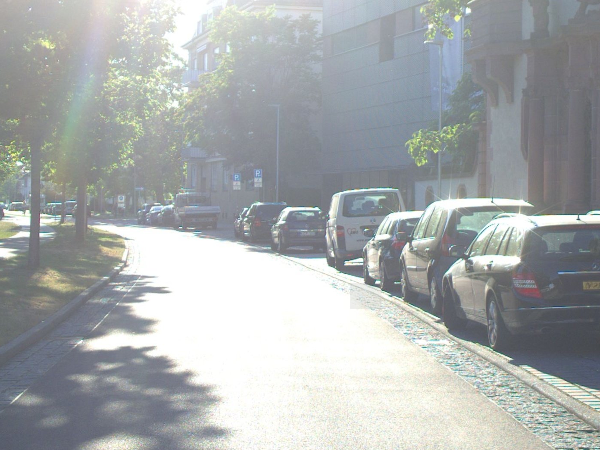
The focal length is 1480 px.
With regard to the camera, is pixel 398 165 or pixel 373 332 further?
pixel 398 165

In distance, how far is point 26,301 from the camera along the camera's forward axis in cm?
2024

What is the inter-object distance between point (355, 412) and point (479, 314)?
6906 mm

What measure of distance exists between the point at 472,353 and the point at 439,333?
2314mm

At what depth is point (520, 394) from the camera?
1250 centimetres

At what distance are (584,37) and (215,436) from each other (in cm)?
2348

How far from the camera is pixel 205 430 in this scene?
9679 millimetres

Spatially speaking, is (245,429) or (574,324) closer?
(245,429)

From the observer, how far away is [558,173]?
34.6 m

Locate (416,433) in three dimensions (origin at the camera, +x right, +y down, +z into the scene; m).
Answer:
(0.79, 1.40, 9.97)

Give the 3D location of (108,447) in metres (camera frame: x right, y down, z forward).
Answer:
(-1.19, 1.37, 9.19)

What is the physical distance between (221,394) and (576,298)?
4693mm

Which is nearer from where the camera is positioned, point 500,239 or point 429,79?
point 500,239

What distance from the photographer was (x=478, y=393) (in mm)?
12292

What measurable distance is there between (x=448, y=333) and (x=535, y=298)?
343 centimetres

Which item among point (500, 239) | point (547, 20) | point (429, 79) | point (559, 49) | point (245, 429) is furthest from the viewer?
point (429, 79)

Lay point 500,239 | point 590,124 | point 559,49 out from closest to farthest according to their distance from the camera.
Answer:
point 500,239 → point 590,124 → point 559,49

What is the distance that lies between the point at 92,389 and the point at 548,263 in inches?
202

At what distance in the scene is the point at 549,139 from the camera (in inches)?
1347

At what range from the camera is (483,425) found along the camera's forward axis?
10470 millimetres

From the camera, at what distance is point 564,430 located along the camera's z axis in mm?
10461

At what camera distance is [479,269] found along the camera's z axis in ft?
56.6

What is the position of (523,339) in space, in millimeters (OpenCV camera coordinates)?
(2358, 1191, 15564)
